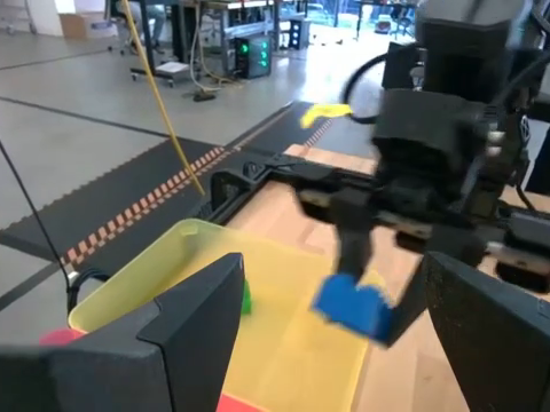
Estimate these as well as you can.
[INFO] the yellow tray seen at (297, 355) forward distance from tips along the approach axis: 0.208 meters.
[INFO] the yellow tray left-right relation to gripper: Left.
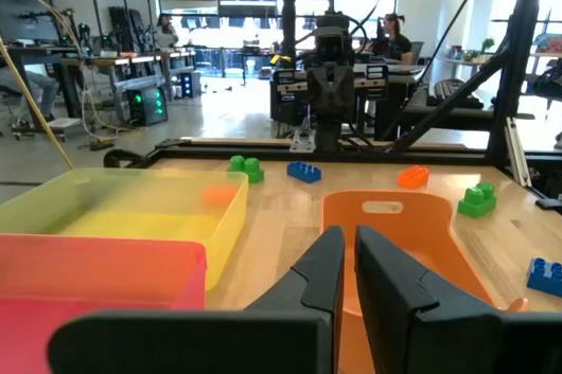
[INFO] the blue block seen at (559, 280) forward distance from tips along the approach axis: 0.198 meters.
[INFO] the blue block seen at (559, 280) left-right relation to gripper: Right.
